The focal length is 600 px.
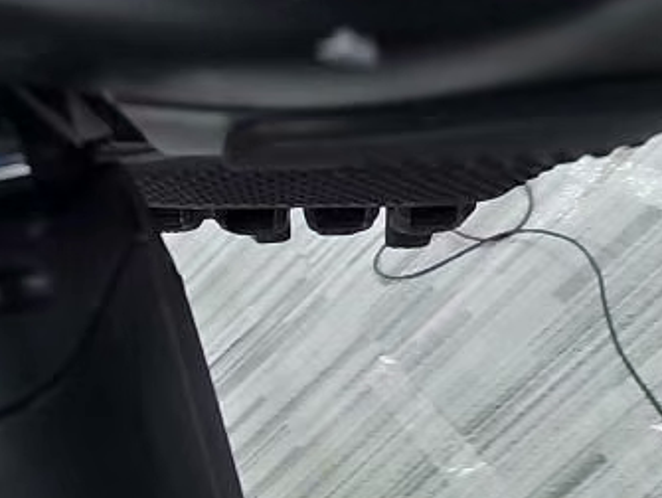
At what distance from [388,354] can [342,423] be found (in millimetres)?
154

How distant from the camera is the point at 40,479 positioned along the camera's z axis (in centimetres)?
4.1

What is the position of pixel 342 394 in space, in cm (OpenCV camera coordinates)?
(2.5, 27.8, 111.9)

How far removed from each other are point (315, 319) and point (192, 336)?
125.0 cm

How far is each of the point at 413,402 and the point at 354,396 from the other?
13.2 cm

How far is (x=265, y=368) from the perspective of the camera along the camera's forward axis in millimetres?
1303

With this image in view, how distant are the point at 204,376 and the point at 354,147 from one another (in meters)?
0.03

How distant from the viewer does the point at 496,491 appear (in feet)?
2.74

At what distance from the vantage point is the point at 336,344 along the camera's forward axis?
47.79 inches

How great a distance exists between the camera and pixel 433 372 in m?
1.03

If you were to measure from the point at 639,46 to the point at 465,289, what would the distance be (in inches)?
42.50

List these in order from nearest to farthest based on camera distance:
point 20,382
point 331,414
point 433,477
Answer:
point 20,382, point 433,477, point 331,414

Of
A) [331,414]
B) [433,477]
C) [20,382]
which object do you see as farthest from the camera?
[331,414]

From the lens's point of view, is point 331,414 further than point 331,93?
Yes

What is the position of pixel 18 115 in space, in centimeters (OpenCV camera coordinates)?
(-2.6, -1.1, 5.0)

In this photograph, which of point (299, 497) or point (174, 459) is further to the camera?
point (299, 497)

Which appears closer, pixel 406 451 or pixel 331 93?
pixel 331 93

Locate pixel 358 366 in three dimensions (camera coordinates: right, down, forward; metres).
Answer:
(0.055, 0.228, 1.140)

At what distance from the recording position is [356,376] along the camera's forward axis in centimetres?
112.8

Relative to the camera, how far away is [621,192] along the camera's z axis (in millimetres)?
1053

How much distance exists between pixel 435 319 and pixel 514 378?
8.11 inches

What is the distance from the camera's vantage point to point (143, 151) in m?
0.06

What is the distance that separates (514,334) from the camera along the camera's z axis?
0.99m
